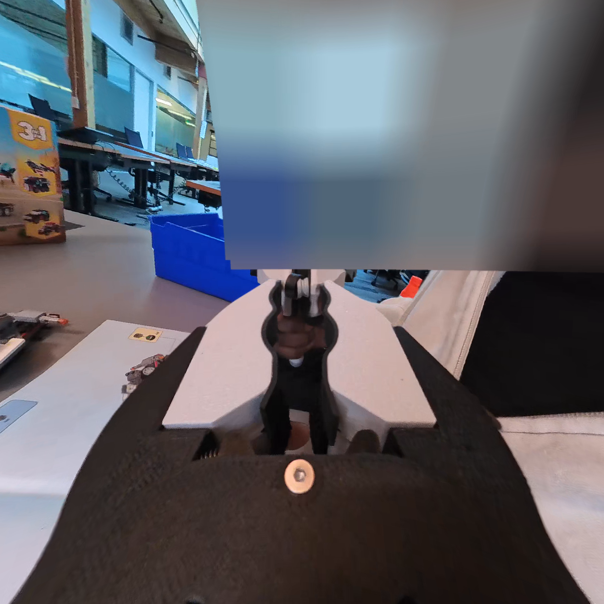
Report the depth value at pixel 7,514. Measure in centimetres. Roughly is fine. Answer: 14 cm.
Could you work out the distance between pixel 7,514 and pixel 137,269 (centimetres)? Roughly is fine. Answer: 38 cm.
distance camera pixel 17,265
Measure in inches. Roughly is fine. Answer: 14 in.
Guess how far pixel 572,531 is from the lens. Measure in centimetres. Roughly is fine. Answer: 12 cm.
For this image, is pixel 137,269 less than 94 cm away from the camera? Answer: Yep.
